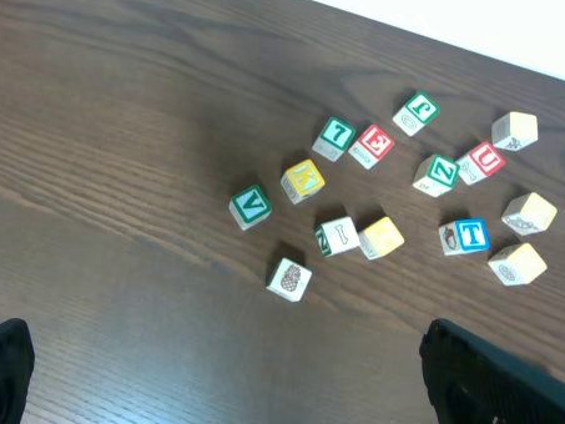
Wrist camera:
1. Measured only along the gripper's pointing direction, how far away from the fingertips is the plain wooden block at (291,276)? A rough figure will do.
roughly 9 in
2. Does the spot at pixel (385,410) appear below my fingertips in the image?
yes
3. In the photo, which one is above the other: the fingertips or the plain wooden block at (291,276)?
the plain wooden block at (291,276)
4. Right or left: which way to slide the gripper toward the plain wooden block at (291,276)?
right
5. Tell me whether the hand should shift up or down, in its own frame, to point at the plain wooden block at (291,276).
down
